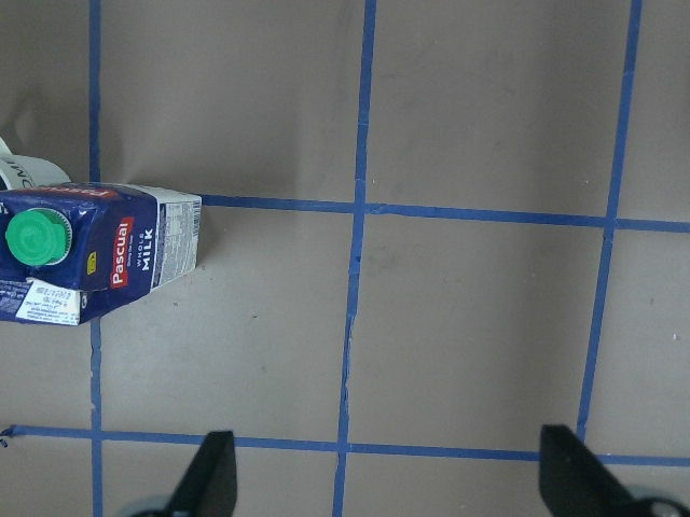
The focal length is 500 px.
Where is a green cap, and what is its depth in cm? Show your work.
Pixel: (39, 232)
Edges: (38, 209), (38, 265)
Span in pixels = 265 - 209 = 56 px
True span ≈ 3.1 cm
Depth = focal length * true span / span in pixels = 500 * 3.1 / 56 = 27.7 cm
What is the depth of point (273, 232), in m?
0.47
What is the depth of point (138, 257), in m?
0.34
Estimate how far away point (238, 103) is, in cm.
45.5
